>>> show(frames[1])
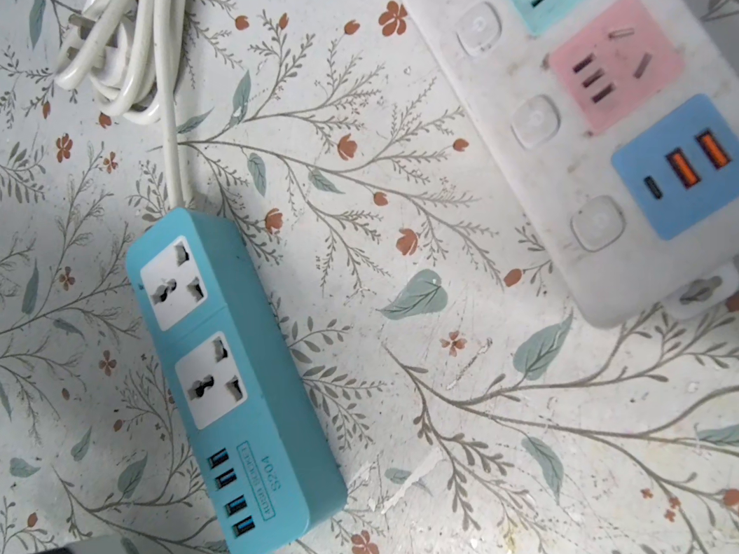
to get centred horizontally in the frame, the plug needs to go left.
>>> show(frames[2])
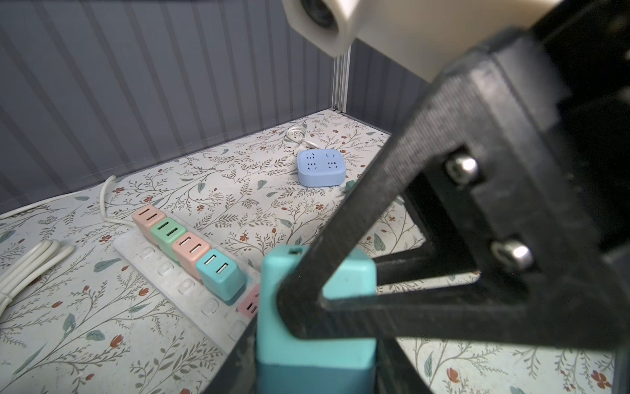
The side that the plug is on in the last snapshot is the left.
